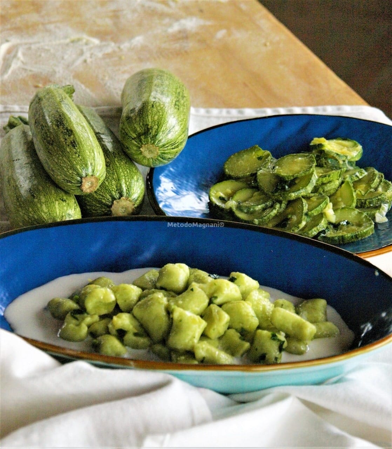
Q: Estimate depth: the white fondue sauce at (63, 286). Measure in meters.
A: 0.539 meters
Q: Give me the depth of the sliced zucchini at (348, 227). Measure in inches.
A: 24.6 inches
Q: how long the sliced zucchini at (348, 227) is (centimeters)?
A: 4.4 centimeters
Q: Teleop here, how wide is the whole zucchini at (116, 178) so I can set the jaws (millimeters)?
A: 52 millimeters
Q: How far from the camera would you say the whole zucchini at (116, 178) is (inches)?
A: 24.4 inches
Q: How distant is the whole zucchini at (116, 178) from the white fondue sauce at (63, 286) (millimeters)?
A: 115 millimeters
